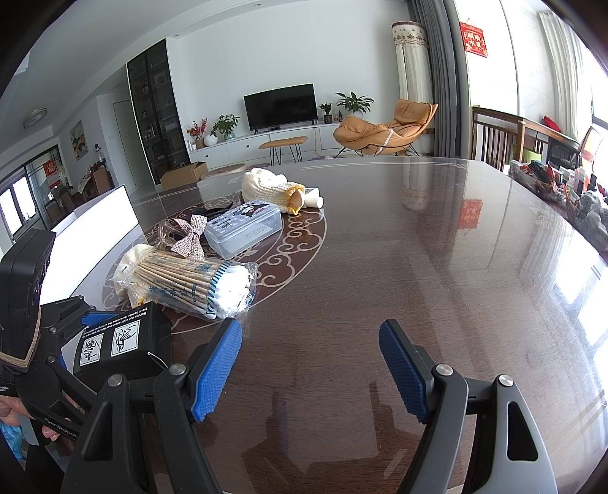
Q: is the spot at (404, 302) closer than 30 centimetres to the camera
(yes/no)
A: yes
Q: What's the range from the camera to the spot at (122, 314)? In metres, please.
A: 0.161 metres
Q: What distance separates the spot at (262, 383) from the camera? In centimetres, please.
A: 14.4 centimetres
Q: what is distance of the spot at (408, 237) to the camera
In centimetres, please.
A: 25.9 centimetres
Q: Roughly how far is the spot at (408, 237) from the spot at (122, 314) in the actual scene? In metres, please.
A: 0.313 metres
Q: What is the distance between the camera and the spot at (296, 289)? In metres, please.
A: 0.216 metres
